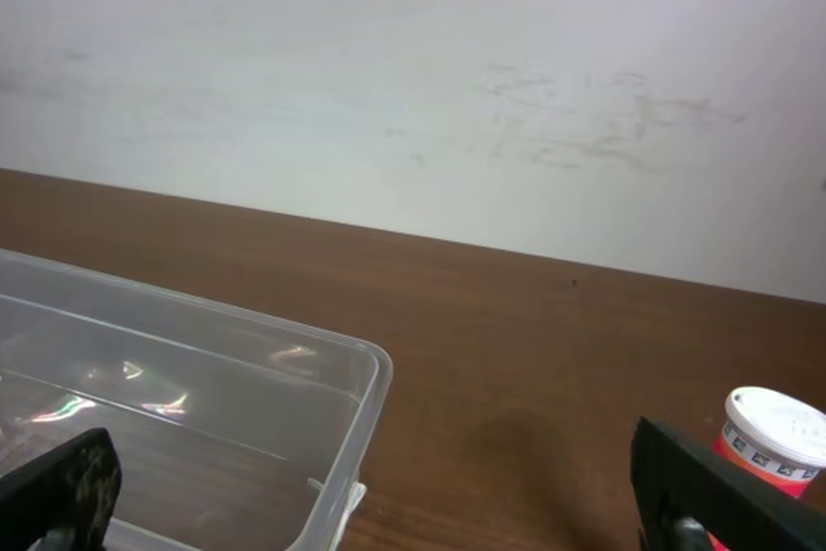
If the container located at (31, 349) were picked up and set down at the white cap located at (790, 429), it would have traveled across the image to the right.
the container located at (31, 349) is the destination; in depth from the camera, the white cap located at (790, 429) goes farther
